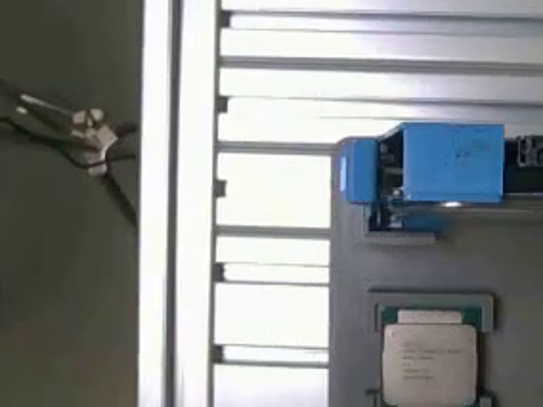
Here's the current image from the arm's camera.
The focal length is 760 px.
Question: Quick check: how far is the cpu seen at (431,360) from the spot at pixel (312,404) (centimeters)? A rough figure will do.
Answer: 7 centimeters.

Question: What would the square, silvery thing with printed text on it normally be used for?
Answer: Processing data in a computer

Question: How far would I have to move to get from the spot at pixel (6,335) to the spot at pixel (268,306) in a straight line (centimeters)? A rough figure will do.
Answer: 101 centimeters.

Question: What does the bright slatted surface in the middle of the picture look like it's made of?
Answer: Metal, probably aluminium

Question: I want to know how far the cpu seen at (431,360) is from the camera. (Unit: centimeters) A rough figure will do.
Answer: 33 centimeters.

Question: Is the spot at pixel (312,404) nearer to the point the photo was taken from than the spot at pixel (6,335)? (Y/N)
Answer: Y.

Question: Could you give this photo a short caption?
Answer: Robot workbench with a computer chip in a holder

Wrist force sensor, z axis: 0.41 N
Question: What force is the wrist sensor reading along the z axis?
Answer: 0.41 N

